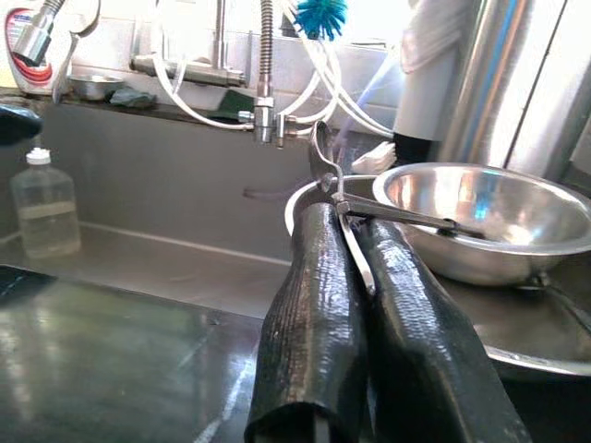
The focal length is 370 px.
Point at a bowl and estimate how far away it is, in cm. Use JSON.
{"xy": [95, 88], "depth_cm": 57.5}
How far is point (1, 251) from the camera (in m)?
0.563
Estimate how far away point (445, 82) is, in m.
0.391
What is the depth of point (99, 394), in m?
0.119
